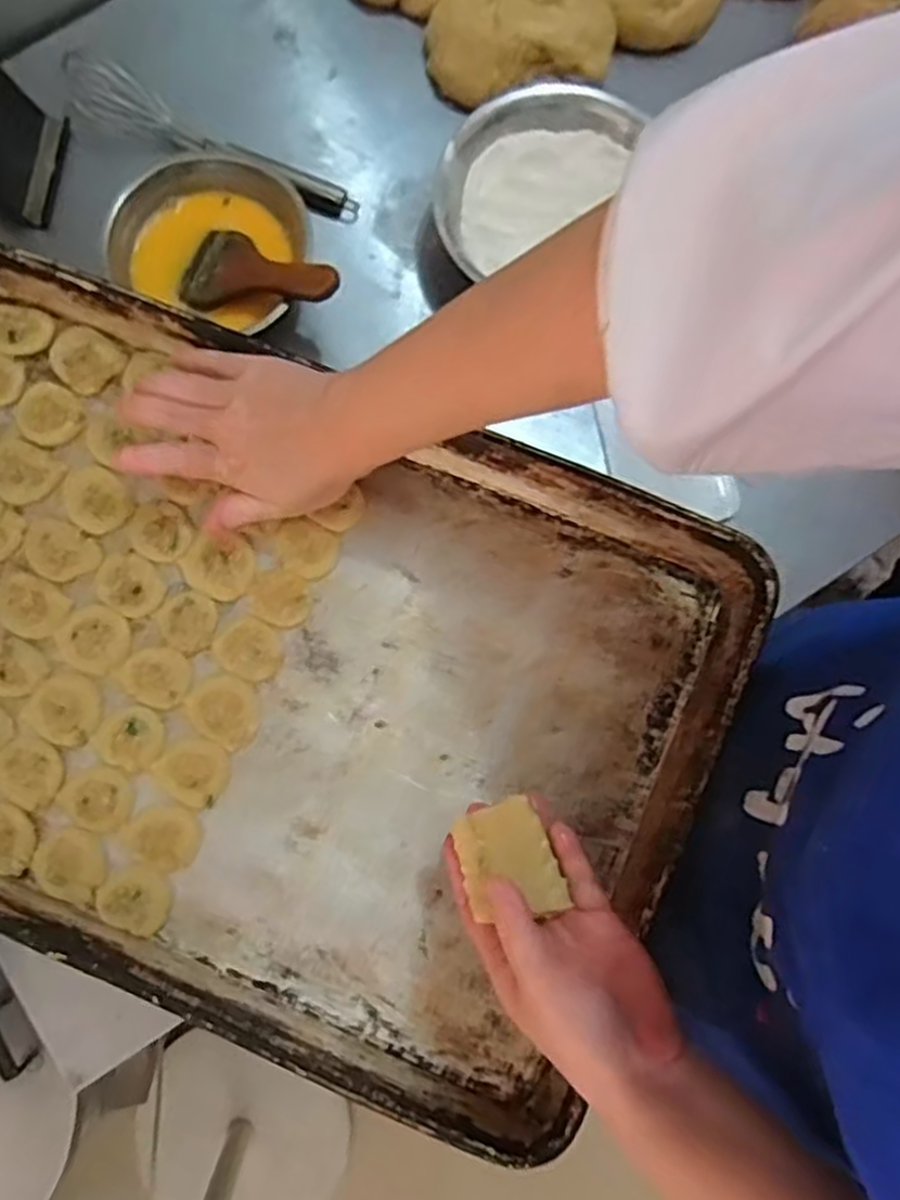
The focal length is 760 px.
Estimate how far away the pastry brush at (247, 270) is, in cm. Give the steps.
Edges: (181, 278), (340, 277)
Real size across the view ≈ 12.6 cm
Size in the image = √((340 - 181)² + (278 - 277)²) = 159 px
Distance = focal length · real size / size in the image = 760 · 12.6 / 159 = 60.2 cm
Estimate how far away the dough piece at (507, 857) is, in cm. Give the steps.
Edges: (503, 799), (542, 920)
Real size across the view ≈ 7.1 cm
Size in the image = √((542 - 503)² + (920 - 799)²) = 127 px
Distance = focal length · real size / size in the image = 760 · 7.1 / 127 = 42.5 cm
